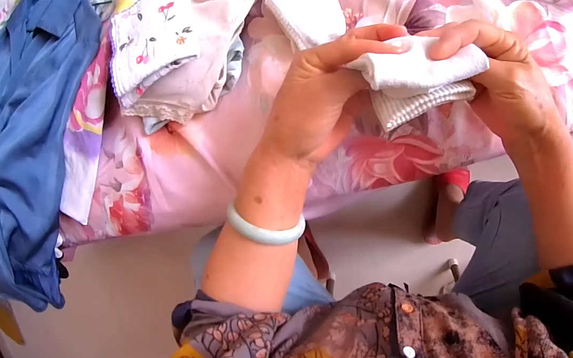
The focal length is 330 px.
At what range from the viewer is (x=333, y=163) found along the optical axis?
1.072 ft

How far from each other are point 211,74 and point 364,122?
163mm

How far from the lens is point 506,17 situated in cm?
25.5

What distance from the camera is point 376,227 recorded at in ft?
2.707

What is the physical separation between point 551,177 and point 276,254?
0.268 m

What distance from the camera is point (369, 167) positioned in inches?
12.67

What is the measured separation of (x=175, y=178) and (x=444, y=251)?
69.1 cm

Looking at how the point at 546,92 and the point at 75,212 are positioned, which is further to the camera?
the point at 75,212

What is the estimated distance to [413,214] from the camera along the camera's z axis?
784 mm

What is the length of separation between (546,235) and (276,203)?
0.892 ft

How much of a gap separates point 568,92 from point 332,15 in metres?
0.272

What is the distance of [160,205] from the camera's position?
380 mm

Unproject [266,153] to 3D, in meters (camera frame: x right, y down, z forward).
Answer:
(-0.017, -0.021, 0.273)

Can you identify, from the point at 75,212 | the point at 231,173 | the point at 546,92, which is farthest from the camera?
the point at 75,212

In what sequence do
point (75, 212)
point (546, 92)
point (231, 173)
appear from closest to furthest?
point (546, 92), point (231, 173), point (75, 212)

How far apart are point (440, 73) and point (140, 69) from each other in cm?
27.4

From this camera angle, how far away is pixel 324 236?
86.5 centimetres

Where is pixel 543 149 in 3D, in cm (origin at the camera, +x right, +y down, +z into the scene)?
(21.3, -2.2, 21.0)

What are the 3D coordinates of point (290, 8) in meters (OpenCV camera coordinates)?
(-0.001, -0.172, 0.299)

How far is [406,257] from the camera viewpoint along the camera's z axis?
0.801 meters

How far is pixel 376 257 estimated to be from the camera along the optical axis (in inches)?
32.52

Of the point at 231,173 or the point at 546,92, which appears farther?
the point at 231,173
